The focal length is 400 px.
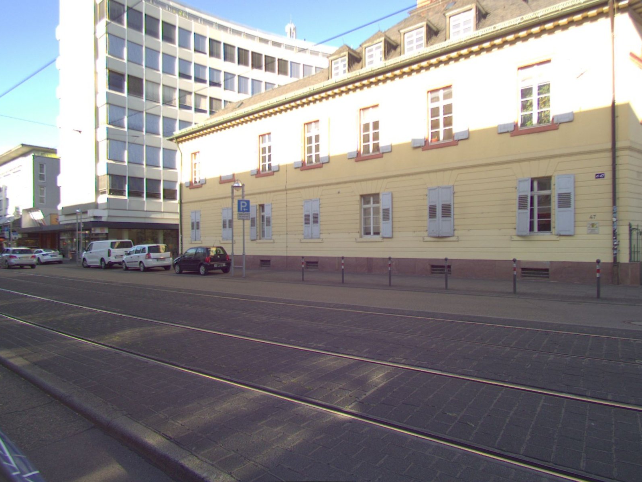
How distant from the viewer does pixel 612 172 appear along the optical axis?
1303 cm

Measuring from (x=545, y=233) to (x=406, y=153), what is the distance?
633 cm

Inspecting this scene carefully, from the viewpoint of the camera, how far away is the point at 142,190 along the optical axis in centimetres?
3960

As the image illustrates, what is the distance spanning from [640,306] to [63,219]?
162ft

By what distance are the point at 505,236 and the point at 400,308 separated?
788 cm

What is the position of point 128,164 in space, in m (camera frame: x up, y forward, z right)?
(7.21, 38.60, -18.70)

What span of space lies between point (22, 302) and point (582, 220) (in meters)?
17.1

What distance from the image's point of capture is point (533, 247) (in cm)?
1448

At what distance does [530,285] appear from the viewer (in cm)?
1334

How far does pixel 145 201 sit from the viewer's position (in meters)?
39.7

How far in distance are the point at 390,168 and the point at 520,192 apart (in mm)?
5558

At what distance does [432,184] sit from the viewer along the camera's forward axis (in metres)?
16.8

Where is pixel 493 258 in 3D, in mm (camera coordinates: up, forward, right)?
(-645, 15322, 6580)

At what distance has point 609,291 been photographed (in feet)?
37.9

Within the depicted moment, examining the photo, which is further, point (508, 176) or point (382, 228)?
point (382, 228)

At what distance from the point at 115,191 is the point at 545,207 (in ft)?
119

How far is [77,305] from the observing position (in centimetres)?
985

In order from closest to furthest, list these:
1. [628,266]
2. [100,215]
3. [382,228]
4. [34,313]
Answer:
[34,313]
[628,266]
[382,228]
[100,215]

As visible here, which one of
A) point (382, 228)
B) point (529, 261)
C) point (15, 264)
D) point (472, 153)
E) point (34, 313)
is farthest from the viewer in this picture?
point (15, 264)

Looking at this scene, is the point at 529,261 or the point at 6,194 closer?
the point at 529,261

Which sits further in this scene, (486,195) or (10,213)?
(10,213)

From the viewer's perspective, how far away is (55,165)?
51464 millimetres

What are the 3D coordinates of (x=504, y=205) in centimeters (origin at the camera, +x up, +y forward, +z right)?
(128, 1510, 690)
